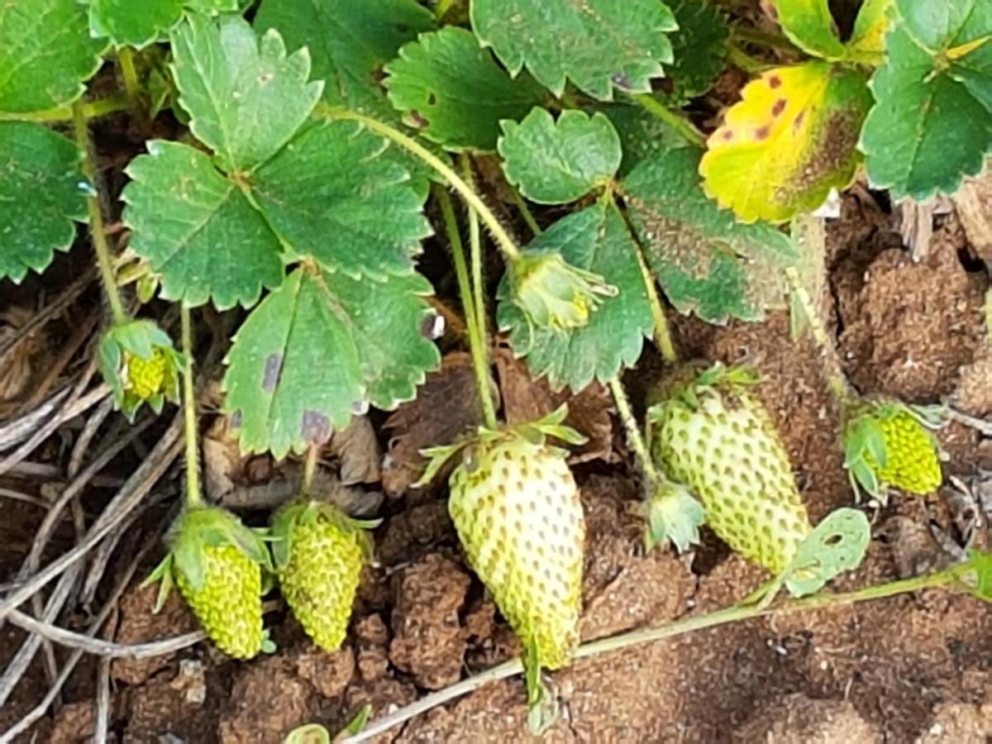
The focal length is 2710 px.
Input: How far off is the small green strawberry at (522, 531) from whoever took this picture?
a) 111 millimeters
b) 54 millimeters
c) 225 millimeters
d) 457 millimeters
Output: d) 457 millimeters
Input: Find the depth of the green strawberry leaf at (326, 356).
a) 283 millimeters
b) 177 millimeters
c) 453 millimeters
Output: c) 453 millimeters
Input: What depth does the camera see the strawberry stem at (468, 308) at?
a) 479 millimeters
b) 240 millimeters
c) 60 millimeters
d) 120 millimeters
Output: a) 479 millimeters
